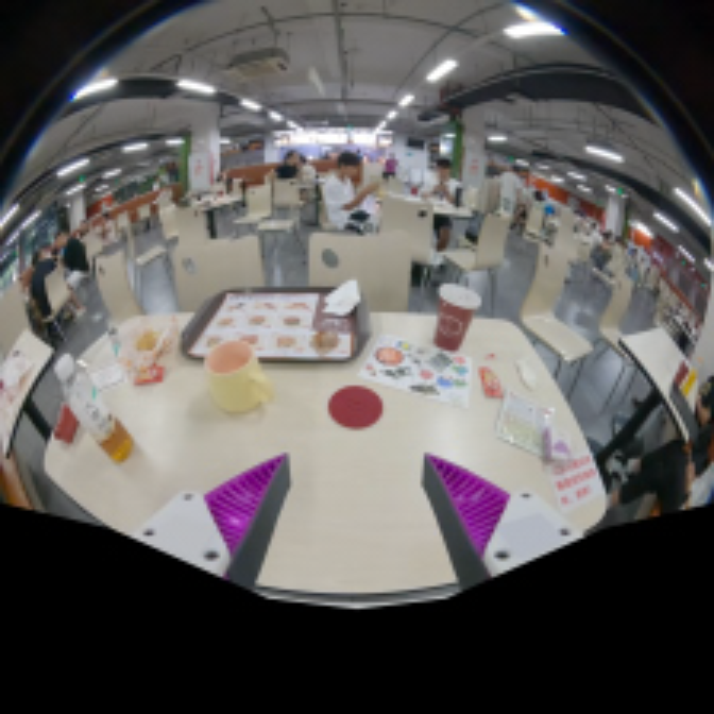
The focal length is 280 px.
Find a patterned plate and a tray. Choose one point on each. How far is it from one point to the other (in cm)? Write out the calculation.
Patterned plate: pixel (419, 371), depth ~ 53.2 cm
Tray: pixel (275, 326), depth ~ 61.4 cm
Offset in the image plane ~ 32.0 cm
Depth offset = 61.4 - 53.2 = 8.2 cm
Total distance = sqrt(offset in the image plane**2 + depth offset**2) = sqrt(32.0**2 + 8.2**2) = 33.0 cm
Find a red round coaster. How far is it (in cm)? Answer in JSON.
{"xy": [355, 406], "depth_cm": 46.1}
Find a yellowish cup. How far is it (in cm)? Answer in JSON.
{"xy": [234, 374], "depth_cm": 38.3}
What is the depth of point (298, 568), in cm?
25.4
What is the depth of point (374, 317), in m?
0.674
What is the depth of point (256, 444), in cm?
39.1
